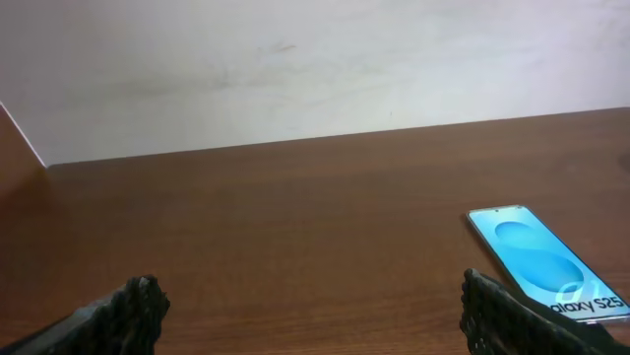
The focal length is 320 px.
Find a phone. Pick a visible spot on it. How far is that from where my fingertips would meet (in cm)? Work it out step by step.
Where the fingertips would meet: at (312, 291), depth ≈ 9.5 cm
Phone: at (554, 277), depth ≈ 28.1 cm
Forward = object depth − fingertip depth = 28.1 − 9.5 = 18.6 cm
Right of the fingertips ≈ 21.3 cm
Down from the fingertips ≈ 5.5 cm
Total distance = √(forward² + right² + down²) = √(18.6² + 21.3² + 5.5²) = 28.8 cm
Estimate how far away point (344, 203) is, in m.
0.424
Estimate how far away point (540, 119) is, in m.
0.591
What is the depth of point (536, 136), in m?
0.535
